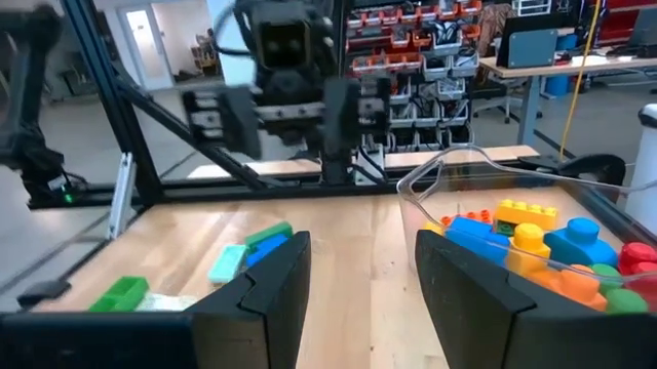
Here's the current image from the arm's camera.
Input: Suppose the camera were aimed squarely at the blue brick at [578, 247]. Which way, right or left, should it pan to center the green brick at [281, 229]?
Output: left
Input: Which side of the blue brick at [578, 247], left or right in the camera view, faces away from the green brick at [281, 229]?
Output: right
